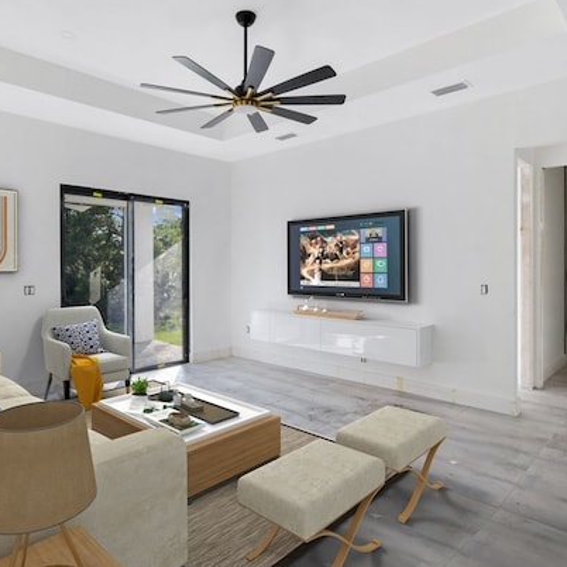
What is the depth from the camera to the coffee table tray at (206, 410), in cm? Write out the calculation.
Opposite edges: (181, 406), (238, 415)
Actual span across the view ~ 39.3 cm
Span in pixels = sqrt((238 - 181)**2 + (415 - 406)**2) = 58 px
Focal length ~ 450 px
Depth = focal length * actual span / span in pixels = 450 * 39.3 / 58 = 304.9 cm
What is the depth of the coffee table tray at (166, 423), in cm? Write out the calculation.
Opposite edges: (146, 413), (201, 431)
Actual span across the view ~ 37.0 cm
Span in pixels = sqrt((201 - 146)**2 + (431 - 413)**2) = 58 px
Depth = focal length * actual span / span in pixels = 450 * 37.0 / 58 = 287.1 cm
